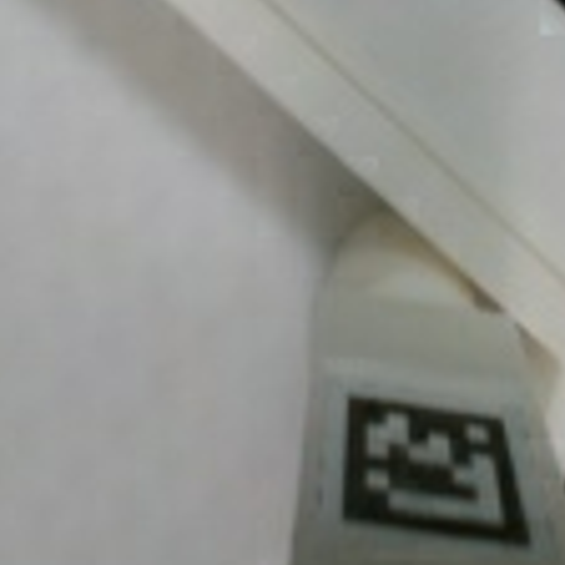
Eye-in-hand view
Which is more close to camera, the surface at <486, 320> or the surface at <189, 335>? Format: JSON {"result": "surface at <486, 320>"}
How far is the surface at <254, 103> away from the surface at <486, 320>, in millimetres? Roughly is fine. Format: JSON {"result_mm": 55}
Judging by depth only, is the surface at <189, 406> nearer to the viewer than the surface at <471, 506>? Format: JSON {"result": false}
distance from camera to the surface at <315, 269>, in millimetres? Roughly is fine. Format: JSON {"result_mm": 156}
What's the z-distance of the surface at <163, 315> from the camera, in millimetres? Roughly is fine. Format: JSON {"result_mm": 160}
